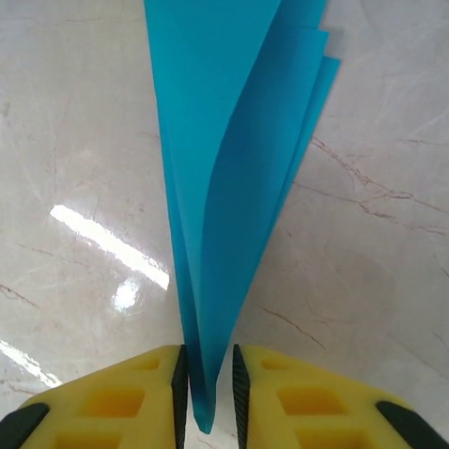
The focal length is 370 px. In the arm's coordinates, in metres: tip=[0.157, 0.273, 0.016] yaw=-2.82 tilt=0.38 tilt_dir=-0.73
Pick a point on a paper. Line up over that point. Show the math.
Paper: pixel (242, 72)
Where the gripper would land: (210, 362)
Gap right in the image ≈ 0.008 m
Gap up in the image ≈ 0.070 m
Image right, in the arm's axes = (cos(yaw), sin(yaw)) = (cos(-2.82), sin(-2.82)) = (-0.949, -0.316)
Image up, in the arm's axes = (-sin(yaw), cos(yaw)) = (0.316, -0.949)
Move = gap right × image right + gap up × image up = 0.008 × (-0.949, -0.316) + 0.070 × (0.316, -0.949) = (0.015, -0.069) m
Target = tip + move = (0.157, 0.273) + (0.015, -0.069) = (0.172, 0.204) m
Length of the move = √(0.015² + (-0.069)²) = 0.071 m
Lined up already (within 0.02 m)? 0.071 ≥ 0.02, so no
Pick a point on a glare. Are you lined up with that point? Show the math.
Glare: pixel (88, 228)
Where the gripper would land: (210, 362)
Gap right in the image ≈ -0.036 m
Gap up in the image ≈ 0.033 m
Image right, in the arm's axes = (cos(yaw), sin(yaw)) = (cos(-2.82), sin(-2.82)) = (-0.949, -0.316)
Image up, in the arm's axes = (-sin(yaw), cos(yaw)) = (0.316, -0.949)
Move = gap right × image right + gap up × image up = -0.036 × (-0.949, -0.316) + 0.033 × (0.316, -0.949) = (0.045, -0.020) m
Target = tip + move = (0.157, 0.273) + (0.045, -0.020) = (0.202, 0.253) m
Length of the move = √(0.045² + (-0.020)²) = 0.049 m
Lined up (within 0.02 m)? 0.049 ≥ 0.02, so no
